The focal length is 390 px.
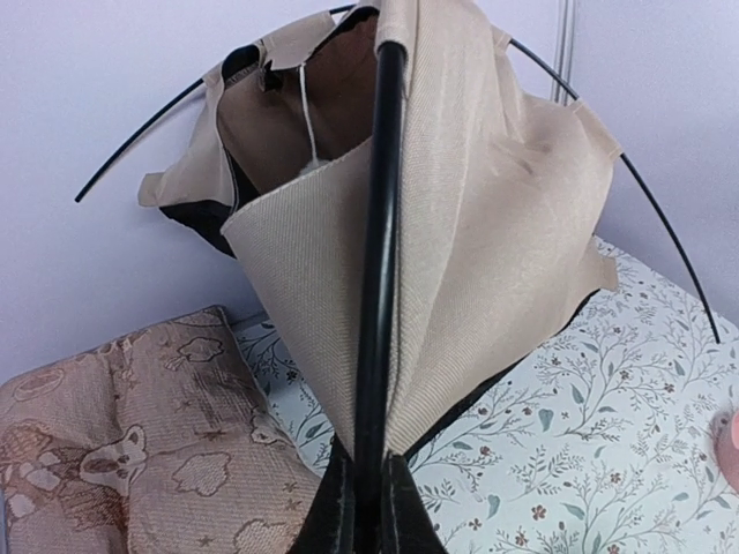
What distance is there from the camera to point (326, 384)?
0.282 ft

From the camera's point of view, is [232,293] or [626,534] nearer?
[626,534]

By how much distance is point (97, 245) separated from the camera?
1.320 ft

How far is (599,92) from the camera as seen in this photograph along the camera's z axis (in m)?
0.648

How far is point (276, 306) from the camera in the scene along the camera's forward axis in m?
0.095

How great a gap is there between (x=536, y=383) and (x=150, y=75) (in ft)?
1.917

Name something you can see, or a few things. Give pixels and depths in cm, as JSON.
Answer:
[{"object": "thin black pole", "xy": [379, 289], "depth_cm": 8.1}]

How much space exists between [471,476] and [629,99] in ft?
2.351

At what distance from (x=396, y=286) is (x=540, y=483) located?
1.272 feet

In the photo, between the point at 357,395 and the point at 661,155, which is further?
the point at 661,155

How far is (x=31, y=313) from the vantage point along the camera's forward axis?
0.382 meters

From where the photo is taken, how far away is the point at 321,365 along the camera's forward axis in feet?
0.285

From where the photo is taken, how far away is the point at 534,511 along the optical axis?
0.325m

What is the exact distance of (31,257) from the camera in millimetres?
356

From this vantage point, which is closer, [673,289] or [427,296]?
[427,296]

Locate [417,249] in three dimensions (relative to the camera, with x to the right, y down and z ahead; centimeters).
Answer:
(1.2, -0.5, 9.3)

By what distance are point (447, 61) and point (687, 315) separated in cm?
69.1

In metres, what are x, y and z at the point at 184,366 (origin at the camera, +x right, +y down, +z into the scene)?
(-0.193, 0.100, 0.380)
